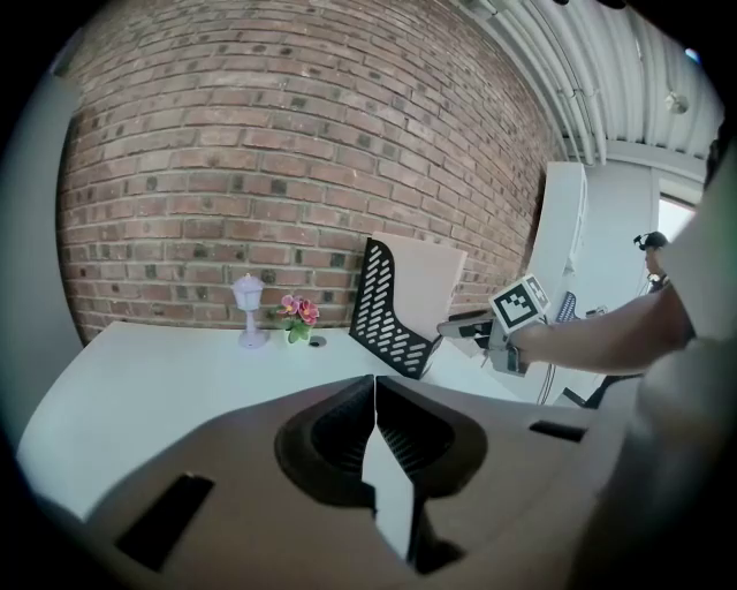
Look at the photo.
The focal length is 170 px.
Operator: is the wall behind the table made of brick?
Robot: yes, it's brick
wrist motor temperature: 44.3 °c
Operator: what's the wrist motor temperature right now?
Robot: 44.3 °c
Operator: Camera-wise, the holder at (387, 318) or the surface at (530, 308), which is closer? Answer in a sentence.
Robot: It looks like the surface at (530, 308) is nearer.
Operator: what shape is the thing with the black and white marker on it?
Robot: it's shaped like a cube.
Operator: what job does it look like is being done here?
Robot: handling a file holder on a table
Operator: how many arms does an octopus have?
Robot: eight arms
